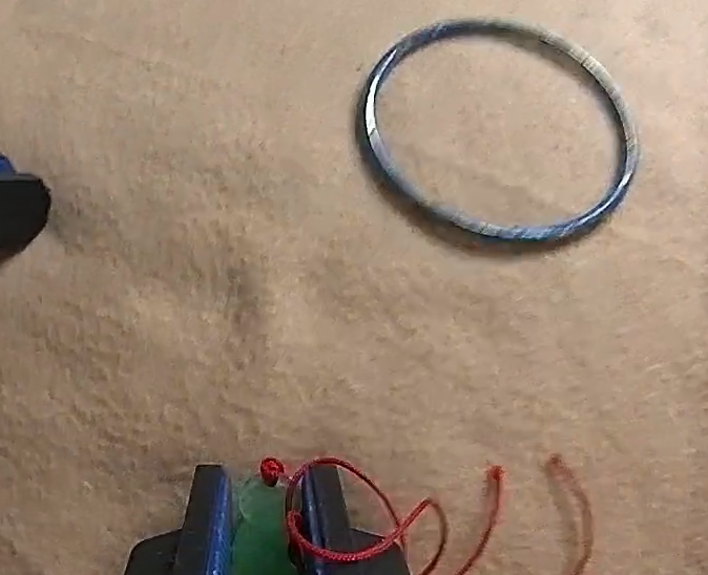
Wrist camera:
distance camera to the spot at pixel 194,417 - 131 mm
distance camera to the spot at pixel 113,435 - 130 mm
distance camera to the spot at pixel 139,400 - 133 mm
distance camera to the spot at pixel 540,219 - 146 mm
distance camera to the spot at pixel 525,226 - 146 mm
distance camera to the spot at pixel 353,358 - 135 mm
